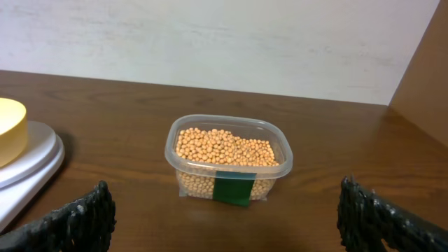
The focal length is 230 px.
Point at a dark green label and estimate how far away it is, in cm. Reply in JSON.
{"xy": [232, 189], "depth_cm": 27.4}
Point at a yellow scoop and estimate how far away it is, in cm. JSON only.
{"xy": [12, 110], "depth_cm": 27.9}
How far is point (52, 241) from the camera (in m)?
0.061
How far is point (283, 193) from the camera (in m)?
0.322
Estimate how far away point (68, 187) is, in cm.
29.2
